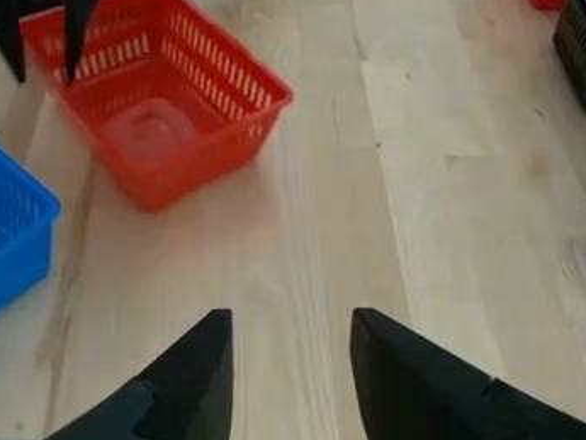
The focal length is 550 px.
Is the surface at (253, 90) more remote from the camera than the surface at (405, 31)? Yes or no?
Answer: no
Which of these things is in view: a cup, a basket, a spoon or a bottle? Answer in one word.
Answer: Basket
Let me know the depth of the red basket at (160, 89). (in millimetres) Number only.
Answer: 388
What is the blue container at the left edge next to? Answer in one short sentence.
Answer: The blue container is next to a red basket.
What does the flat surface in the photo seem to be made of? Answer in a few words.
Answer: Light-coloured wood
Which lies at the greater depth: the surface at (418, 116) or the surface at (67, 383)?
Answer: surface at (418, 116)
